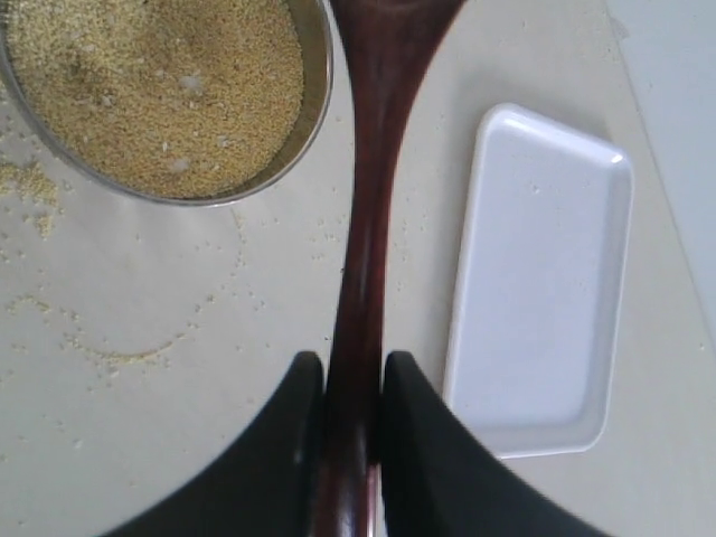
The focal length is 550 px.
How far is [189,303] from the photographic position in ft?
0.97

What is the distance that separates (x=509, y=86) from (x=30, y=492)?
1.295 feet

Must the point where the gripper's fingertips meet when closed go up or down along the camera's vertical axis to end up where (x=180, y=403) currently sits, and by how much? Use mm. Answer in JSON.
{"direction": "down", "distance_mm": 52}

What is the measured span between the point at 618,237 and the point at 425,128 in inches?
9.13

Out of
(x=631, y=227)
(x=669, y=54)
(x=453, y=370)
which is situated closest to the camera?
(x=453, y=370)

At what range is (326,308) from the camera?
0.34m

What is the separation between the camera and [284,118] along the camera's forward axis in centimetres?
27.2

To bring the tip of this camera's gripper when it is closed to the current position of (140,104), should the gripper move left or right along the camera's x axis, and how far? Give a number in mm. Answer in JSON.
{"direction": "left", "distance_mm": 92}

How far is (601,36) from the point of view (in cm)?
48.5

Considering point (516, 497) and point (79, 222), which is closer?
point (516, 497)

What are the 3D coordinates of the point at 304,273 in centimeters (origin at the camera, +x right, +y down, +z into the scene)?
(-3.1, 1.7, 33.3)

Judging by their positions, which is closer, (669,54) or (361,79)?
(361,79)

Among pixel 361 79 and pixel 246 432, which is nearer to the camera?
pixel 246 432

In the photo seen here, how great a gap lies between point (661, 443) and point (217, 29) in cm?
56.2

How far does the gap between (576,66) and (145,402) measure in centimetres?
41.6

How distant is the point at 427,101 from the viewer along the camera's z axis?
381 mm

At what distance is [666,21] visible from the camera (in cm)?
45.7

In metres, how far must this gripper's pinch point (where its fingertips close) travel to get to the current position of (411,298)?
0.26

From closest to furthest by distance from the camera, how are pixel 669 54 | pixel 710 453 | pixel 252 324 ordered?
pixel 252 324, pixel 669 54, pixel 710 453

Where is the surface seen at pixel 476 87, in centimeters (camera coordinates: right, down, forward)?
(8.8, -11.5, 40.5)

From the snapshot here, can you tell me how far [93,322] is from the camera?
271 mm

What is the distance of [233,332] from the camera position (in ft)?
1.02

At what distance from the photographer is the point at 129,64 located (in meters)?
0.24

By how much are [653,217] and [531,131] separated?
0.20 meters

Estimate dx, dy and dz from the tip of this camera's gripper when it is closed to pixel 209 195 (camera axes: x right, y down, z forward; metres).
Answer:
(-0.065, -0.054, 0.127)

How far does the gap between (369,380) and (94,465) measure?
0.23 metres

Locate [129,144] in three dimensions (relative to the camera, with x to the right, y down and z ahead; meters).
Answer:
(-0.094, -0.042, 0.230)
